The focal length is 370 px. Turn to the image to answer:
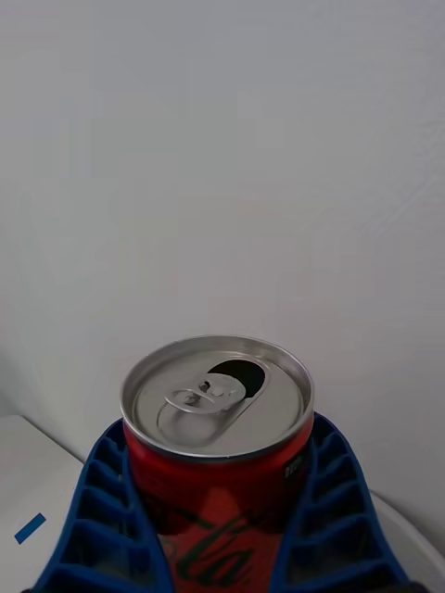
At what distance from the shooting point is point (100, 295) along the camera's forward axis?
1.009ft

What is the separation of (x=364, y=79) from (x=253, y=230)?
0.080 m

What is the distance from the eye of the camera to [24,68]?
237mm

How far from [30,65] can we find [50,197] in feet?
0.297

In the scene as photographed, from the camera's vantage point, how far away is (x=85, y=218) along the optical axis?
271 mm

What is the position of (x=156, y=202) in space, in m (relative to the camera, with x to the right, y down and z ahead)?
(-0.038, -0.058, 0.219)

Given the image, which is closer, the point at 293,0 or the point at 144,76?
the point at 293,0

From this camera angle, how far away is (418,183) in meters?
0.134

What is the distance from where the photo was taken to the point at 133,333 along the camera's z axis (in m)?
0.301

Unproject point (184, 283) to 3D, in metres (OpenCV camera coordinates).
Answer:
(-0.022, -0.010, 0.236)

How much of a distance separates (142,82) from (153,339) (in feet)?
0.576

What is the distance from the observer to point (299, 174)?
16.0 centimetres

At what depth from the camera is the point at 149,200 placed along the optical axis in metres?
0.222

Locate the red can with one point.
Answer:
[216,435]

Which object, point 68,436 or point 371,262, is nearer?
point 371,262

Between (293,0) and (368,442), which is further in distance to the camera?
(368,442)

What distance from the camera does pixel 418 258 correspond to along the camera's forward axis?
0.145m

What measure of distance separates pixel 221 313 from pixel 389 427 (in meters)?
0.112
